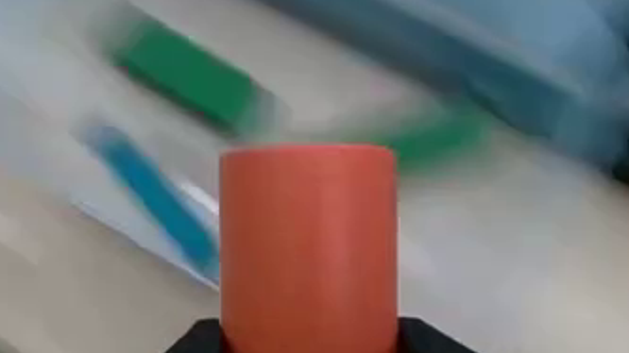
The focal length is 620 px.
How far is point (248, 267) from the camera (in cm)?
9.3
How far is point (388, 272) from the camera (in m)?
0.095
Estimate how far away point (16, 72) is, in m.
0.282
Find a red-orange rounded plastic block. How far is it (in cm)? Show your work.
Pixel: (305, 340)
Edge pixels: (223, 343), (395, 343)
Span in the image = 395 − 223 = 172 px
Physical span ≈ 2.7 cm
Distance from the camera = focal length × physical span ÷ span in the image = 620 × 2.7 ÷ 172 = 9.7 cm
